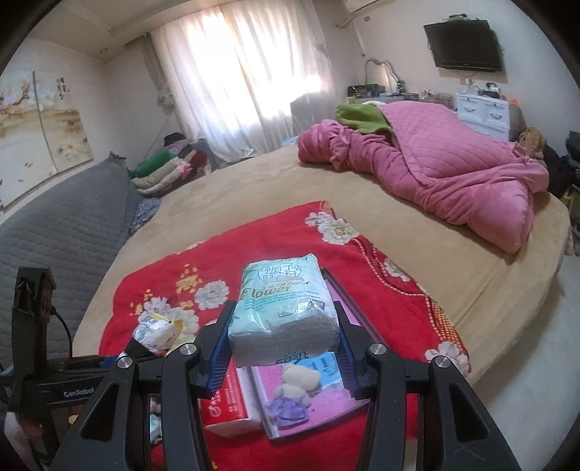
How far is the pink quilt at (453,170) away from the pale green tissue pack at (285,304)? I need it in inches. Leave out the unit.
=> 29.0
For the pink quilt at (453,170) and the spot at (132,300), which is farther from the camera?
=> spot at (132,300)
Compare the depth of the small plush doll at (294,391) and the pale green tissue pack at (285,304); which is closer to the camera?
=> pale green tissue pack
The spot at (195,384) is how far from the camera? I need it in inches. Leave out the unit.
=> 2.4
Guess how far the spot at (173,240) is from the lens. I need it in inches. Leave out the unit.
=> 36.7
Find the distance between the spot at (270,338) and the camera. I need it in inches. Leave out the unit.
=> 3.7
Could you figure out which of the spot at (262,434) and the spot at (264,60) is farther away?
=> spot at (264,60)
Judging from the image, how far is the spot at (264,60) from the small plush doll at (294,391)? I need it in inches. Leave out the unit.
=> 124.0
